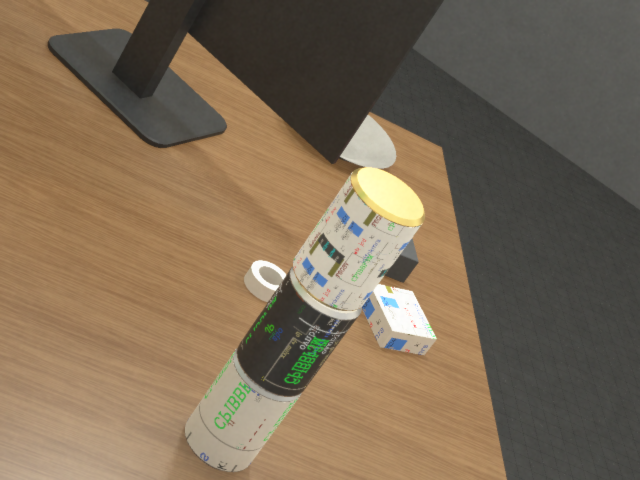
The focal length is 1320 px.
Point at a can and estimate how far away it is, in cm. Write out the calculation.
Position in the image: (291, 339)
Edges: (260, 313), (327, 358)
Apparent span = √((327 − 260)² + (358 − 313)²) = 81 px
Actual span ≈ 7.3 cm
Distance from the camera = focal length × actual span / apparent span = 1320 × 7.3 / 81 = 119.0 cm
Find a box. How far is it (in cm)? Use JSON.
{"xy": [398, 320], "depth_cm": 157.7}
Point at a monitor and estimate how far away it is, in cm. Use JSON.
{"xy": [265, 49], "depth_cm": 161.9}
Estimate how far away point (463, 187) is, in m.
4.06
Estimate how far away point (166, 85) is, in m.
1.76
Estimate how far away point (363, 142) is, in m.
1.96
